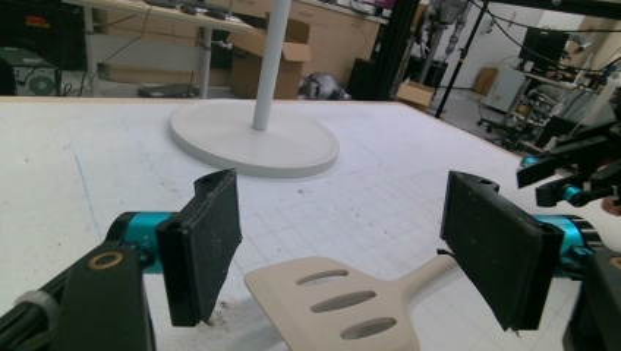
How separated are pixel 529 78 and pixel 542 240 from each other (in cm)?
422.5

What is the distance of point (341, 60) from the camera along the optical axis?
3375 millimetres

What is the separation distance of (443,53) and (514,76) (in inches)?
33.34

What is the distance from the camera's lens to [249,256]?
0.224 metres

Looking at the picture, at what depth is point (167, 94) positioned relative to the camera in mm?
2164

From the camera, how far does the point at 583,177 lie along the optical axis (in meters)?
0.304

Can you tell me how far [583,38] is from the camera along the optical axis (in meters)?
3.356

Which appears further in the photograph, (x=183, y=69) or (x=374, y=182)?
(x=183, y=69)

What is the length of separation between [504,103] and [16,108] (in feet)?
14.069

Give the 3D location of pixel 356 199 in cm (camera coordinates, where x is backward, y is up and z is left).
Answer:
(-32.7, -2.5, -4.7)

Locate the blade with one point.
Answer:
(344, 303)

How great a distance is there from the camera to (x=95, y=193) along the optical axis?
24.3 centimetres

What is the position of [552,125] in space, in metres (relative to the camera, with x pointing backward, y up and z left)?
(-3.093, 0.497, -2.375)

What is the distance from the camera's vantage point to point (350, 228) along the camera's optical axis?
0.280 m

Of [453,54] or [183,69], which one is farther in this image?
[453,54]

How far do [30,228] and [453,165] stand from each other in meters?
0.485

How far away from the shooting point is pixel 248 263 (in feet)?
0.712
